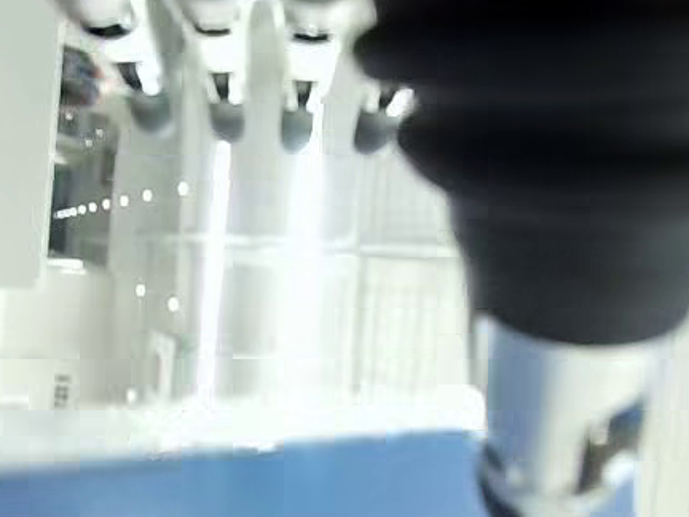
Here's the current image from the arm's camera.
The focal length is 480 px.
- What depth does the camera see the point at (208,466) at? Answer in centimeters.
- 9.7 centimeters
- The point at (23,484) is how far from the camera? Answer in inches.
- 3.2 inches
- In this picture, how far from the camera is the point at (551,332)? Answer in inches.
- 4.2 inches
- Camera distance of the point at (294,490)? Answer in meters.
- 0.109 meters
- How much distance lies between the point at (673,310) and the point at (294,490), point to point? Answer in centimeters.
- 8.6 centimeters
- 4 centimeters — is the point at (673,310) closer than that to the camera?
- No
